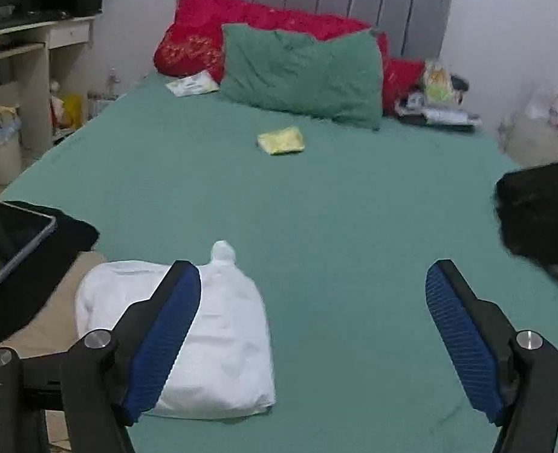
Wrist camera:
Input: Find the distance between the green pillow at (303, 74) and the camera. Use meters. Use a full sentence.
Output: From the viewpoint of this photo, the green pillow at (303, 74) is 1.265 m away.
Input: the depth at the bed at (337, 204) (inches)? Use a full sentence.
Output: In this image, the depth of the bed at (337, 204) is roughly 31.9 in.
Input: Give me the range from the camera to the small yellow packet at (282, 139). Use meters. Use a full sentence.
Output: The z-distance from the camera to the small yellow packet at (282, 139) is 1.004 m.
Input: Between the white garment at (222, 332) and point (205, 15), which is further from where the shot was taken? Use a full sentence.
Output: Of point (205, 15) and the white garment at (222, 332), the one sitting further away is point (205, 15).
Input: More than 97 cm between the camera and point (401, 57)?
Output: Yep
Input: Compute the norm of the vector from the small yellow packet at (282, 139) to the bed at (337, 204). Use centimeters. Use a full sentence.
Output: The actual distance between the small yellow packet at (282, 139) and the bed at (337, 204) is close to 29.7 cm.
